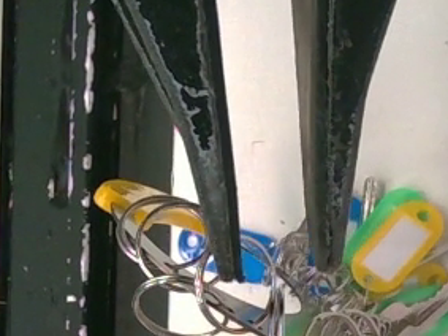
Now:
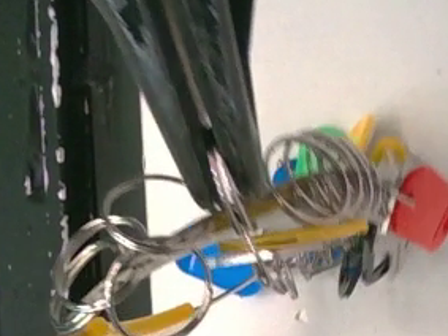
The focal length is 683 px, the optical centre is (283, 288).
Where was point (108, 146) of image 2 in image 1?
[133, 156]
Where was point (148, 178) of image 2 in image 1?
[173, 202]
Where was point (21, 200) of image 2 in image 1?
[43, 202]
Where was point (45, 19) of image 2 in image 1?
[83, 22]
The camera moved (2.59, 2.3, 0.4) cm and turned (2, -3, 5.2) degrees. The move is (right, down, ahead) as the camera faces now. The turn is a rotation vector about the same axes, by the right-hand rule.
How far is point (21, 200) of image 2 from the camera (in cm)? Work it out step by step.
In image 1: (43, 202)
Lens distortion: small
With the camera's turn undone = (43, 202) rotated by (-2, 3, -5.2) degrees = (78, 247)
Parallax in x = 78 - 21 = 57 px
Pixels from centre = 78 - 283 = -205 px
Depth = (focal length * move right - pixels from centre * move ahead) / parallax = (683 * 2.59 - (-205) * 0.4) / 57 = (1768.97 - (-82)) / 57 = 1850.97 / 57 = 32.5 cm
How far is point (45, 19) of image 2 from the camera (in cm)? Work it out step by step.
In image 1: (83, 22)
Lens distortion: small
With the camera's turn undone = (83, 22) rotated by (-2, 3, -5.2) degrees = (102, 70)
Parallax in x = 102 - 45 = 57 px
Pixels from centre = 102 - 283 = -181 px
Depth = (focal length * move right - pixels from centre * move ahead) / parallax = (683 * 2.59 - (-181) * 0.4) / 57 = (1768.97 - (-72.4)) / 57 = 1841.37 / 57 = 32.3 cm
